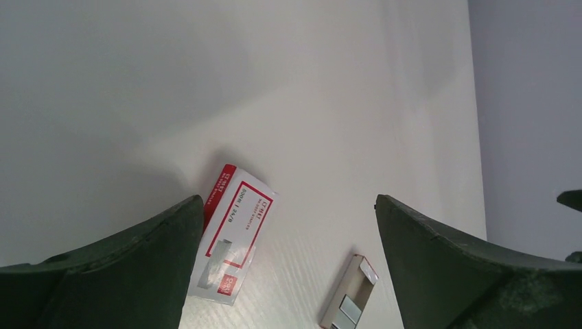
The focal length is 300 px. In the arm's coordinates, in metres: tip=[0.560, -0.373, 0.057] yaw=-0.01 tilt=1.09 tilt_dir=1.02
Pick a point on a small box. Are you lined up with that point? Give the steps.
Small box: pixel (241, 199)
Where the gripper would land if it went straight down: (257, 197)
Gap right in the picture ~ -0.010 m
Gap up in the picture ~ 0.000 m
Picture right, in the arm's axes = (cos(yaw), sin(yaw)) = (cos(-0.01), sin(-0.01)) = (1.000, -0.010)
Picture up, in the arm's axes = (-sin(yaw), cos(yaw)) = (0.010, 1.000)
Move = gap right * picture right + gap up * picture up = -0.010 * (1.000, -0.010) + 0.000 * (0.010, 1.000) = (-0.010, 0.000) m
New position = tip + move = (0.560, -0.373) + (-0.010, 0.000) = (0.550, -0.373) m
Distance to move = sqrt((-0.010)**2 + 0.000**2) = 0.010 m
Lined up (within 0.02 m)? 0.010 < 0.02, so yes
